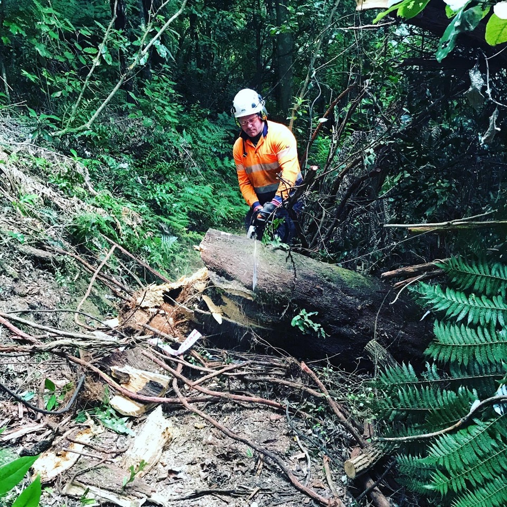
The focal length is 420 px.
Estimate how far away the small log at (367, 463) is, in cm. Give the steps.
Opposite edges: (348, 477), (396, 445)
Physical span ≈ 33.5 cm
Apparent span = √((396 − 348)² + (477 − 445)²) = 58 px
Depth = focal length × physical span ÷ apparent span = 420 × 33.5 ÷ 58 = 242.6 cm
